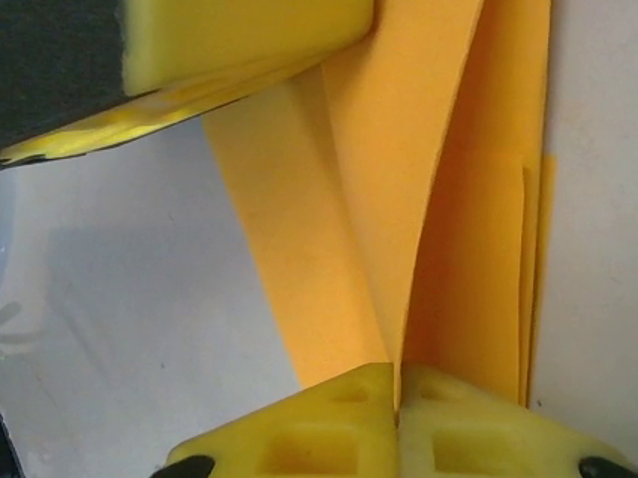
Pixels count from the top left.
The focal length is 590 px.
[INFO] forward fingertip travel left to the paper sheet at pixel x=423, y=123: 17 millimeters
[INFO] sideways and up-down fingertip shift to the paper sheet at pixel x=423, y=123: 4 millimeters right, then 40 millimeters up
